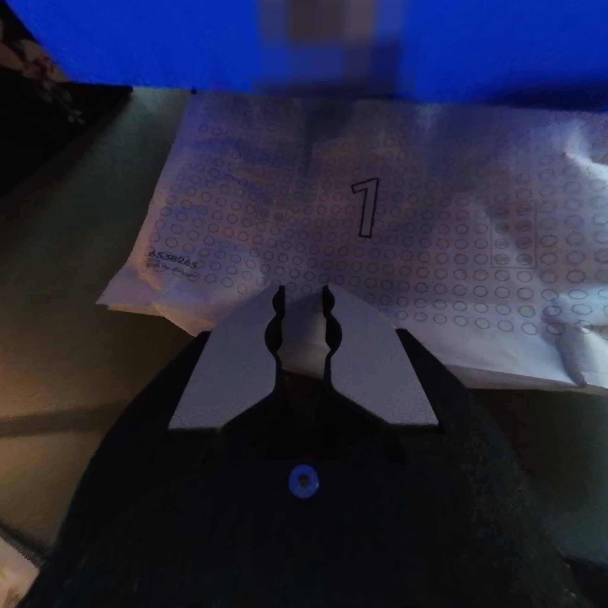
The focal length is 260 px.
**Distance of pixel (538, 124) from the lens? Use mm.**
125 millimeters.

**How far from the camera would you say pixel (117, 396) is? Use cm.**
14.8 centimeters.

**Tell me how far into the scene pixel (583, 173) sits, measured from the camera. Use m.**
0.113 meters.

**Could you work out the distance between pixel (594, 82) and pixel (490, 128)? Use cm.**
3.6 centimeters.

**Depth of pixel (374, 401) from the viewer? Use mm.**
69 millimeters.

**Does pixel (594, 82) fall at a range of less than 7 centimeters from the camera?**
No.

